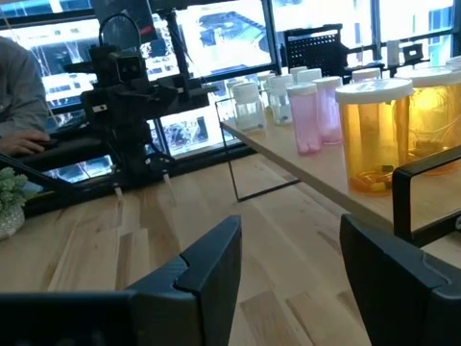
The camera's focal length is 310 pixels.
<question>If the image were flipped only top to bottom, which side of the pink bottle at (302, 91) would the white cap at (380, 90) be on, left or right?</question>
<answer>right</answer>
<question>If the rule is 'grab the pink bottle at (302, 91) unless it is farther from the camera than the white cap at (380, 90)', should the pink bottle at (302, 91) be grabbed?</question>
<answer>no</answer>
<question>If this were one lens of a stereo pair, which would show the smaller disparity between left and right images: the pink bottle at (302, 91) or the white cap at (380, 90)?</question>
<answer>the pink bottle</answer>
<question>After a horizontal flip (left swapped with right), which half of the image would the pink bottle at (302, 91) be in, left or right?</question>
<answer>left</answer>
